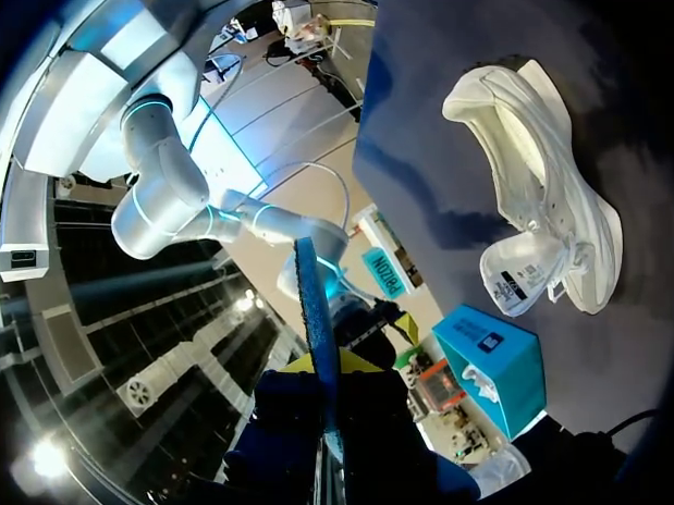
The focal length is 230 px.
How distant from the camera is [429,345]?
5.014m

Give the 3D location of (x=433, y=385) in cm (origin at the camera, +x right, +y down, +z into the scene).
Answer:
(152.8, 206.3, 292.7)

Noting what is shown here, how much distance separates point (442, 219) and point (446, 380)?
3.463m

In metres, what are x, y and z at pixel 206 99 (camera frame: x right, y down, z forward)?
(-1.479, -1.776, 1.891)

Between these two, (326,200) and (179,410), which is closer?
(326,200)

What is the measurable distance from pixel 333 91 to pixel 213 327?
19.351ft

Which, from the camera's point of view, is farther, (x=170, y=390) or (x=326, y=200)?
(x=170, y=390)

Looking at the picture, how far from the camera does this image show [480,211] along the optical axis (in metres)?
0.355

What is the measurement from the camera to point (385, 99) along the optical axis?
0.388m

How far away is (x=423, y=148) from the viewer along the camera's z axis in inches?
15.81

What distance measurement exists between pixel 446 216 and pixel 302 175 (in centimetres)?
176.0

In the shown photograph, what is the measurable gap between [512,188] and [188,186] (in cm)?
40.6

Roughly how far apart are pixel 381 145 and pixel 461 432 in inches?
281.71

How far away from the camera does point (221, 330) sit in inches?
215.22

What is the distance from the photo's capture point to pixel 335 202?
211.3cm

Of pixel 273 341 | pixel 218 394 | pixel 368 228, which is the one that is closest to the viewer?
pixel 368 228

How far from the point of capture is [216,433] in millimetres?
3217

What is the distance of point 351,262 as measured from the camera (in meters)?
2.244

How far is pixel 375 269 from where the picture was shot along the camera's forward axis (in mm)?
1792

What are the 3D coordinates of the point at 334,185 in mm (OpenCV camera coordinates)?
(-19, -623, 2083)

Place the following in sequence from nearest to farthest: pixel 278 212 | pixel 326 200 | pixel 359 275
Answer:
pixel 278 212, pixel 326 200, pixel 359 275

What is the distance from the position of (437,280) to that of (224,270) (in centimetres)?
707.7
